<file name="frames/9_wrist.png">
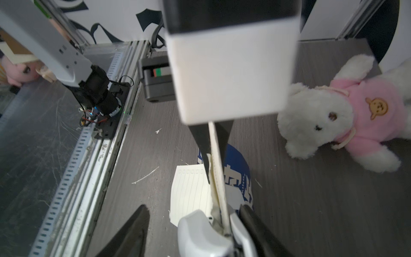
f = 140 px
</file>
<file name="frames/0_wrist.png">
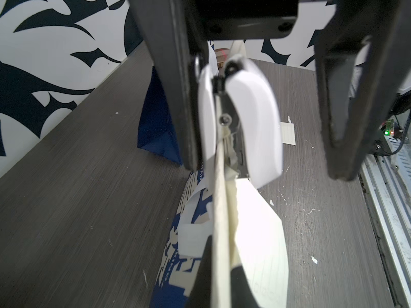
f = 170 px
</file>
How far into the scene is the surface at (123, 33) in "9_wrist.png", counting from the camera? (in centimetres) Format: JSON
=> {"estimate_cm": 59.4}
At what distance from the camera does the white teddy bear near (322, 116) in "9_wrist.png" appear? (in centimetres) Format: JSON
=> {"estimate_cm": 26.6}
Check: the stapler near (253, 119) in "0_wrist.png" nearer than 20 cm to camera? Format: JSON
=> {"estimate": true}
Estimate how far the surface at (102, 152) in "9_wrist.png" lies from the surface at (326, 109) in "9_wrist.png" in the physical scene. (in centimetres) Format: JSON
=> {"estimate_cm": 54.6}
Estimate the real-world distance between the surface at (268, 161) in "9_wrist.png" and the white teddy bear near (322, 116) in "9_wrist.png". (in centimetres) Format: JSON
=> {"estimate_cm": 13.8}
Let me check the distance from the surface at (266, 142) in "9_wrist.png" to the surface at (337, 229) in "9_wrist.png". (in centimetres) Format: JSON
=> {"estimate_cm": 19.5}
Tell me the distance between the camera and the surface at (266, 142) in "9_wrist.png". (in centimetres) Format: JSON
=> {"estimate_cm": 36.1}
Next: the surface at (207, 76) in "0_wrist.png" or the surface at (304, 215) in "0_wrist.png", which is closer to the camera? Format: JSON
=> {"estimate": "surface at (207, 76) in \"0_wrist.png\""}
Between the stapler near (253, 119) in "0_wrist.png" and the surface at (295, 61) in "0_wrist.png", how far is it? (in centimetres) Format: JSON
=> {"estimate_cm": 77.1}
